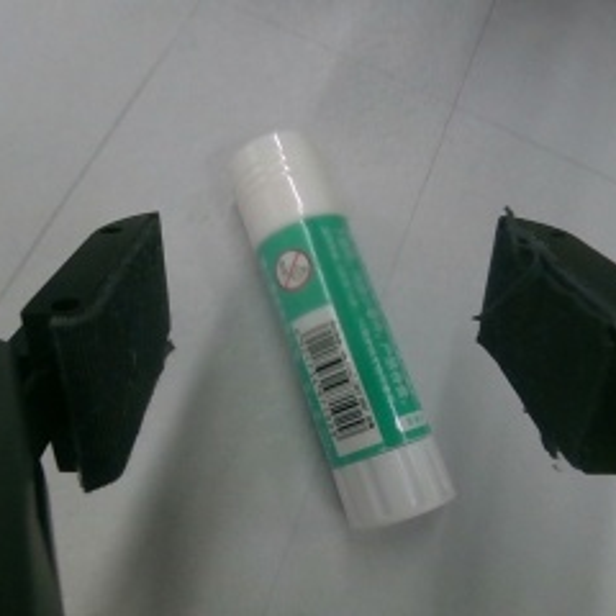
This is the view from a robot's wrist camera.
Query: For my lab report, what is the width of the glue stick? A rough figure will do.
Result: Close to 22 millimetres.
Query: Length of the glue stick? A rough figure will do.
Result: It's 96 millimetres long.
